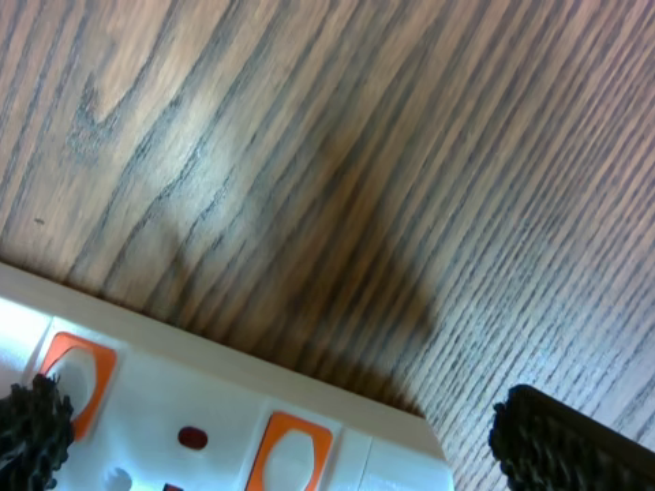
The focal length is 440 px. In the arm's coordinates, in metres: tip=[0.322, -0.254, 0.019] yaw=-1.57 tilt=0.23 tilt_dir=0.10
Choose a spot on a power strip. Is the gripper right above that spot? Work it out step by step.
Power strip: at (202, 418)
Spot straight below the gripper: (292, 355)
Offset right in the image: about -0.020 m
Offset up in the image: about -0.008 m
Image right, in the arm's axes = (cos(yaw), sin(yaw)) = (cos(-1.57), sin(-1.57)) = (0.001, -1.000)
Image up, in the arm's axes = (-sin(yaw), cos(yaw)) = (1.000, 0.001)
Move = offset right * image right + offset up * image up = -0.020 * (0.001, -1.000) + (-0.008) * (1.000, 0.001) = (-0.008, 0.020) m
Goal = tip + move = (0.322, -0.254) + (-0.008, 0.020) = (0.314, -0.234) m
Distance to move = sqrt((-0.008)^2 + 0.020^2) = 0.022 m
Lined up (within 0.02 m)? 0.022 >= 0.02, so no
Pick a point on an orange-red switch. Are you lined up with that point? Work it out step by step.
Orange-red switch: at (71, 349)
Spot straight below the gripper: (292, 355)
Offset right in the image: about -0.051 m
Offset up in the image: about 0.008 m
Image right, in the arm's axes = (cos(yaw), sin(yaw)) = (cos(-1.57), sin(-1.57)) = (0.001, -1.000)
Image up, in the arm's axes = (-sin(yaw), cos(yaw)) = (1.000, 0.001)
Move = offset right * image right + offset up * image up = -0.051 * (0.001, -1.000) + 0.008 * (1.000, 0.001) = (0.008, 0.051) m
Goal = tip + move = (0.322, -0.254) + (0.008, 0.051) = (0.330, -0.203) m
Distance to move = sqrt(0.008^2 + 0.051^2) = 0.052 m
Lined up (within 0.02 m)? 0.052 >= 0.02, so no
